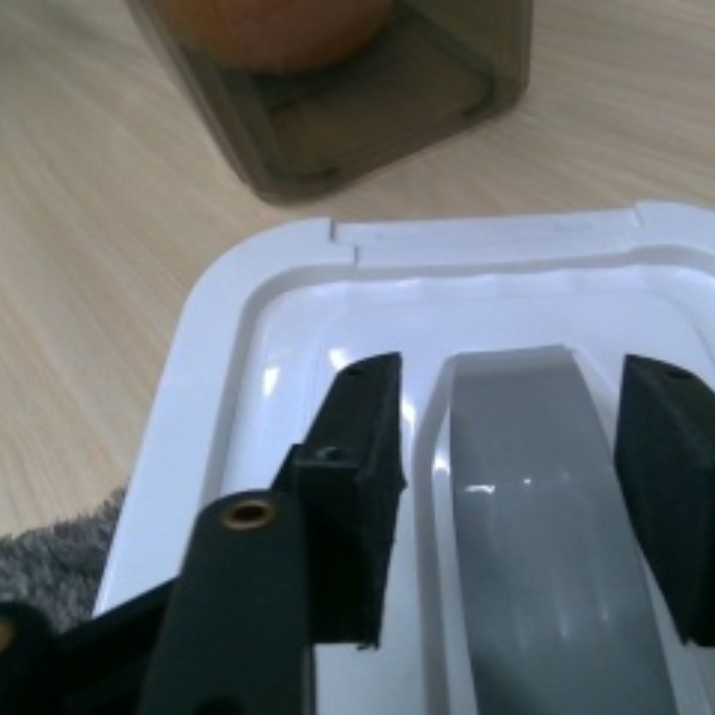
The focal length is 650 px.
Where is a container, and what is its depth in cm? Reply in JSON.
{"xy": [329, 81], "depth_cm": 21.5}
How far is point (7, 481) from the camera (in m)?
0.184
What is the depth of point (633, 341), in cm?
17.4
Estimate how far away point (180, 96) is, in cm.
31.9
